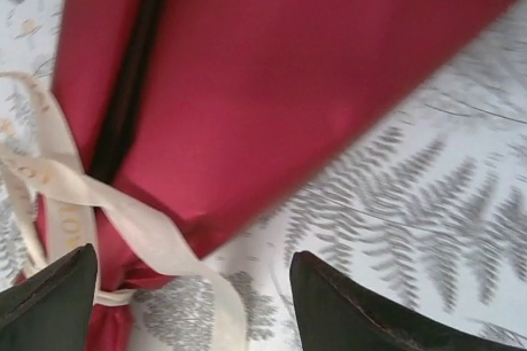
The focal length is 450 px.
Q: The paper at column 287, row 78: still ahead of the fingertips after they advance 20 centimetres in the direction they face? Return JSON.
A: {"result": false}
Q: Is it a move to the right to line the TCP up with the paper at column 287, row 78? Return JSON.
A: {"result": true}
